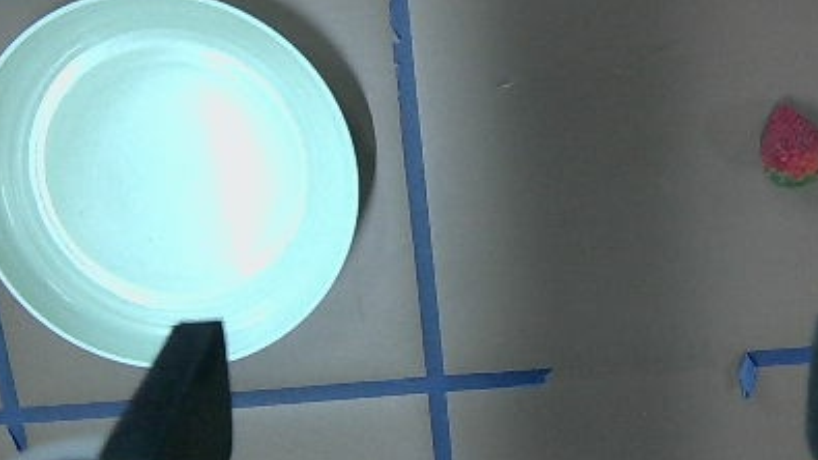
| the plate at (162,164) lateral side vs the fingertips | left |
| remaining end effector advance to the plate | 329 millimetres |
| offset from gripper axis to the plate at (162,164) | left 165 millimetres; down 59 millimetres |
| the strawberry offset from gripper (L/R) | right 149 millimetres |
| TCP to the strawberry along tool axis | 314 millimetres |
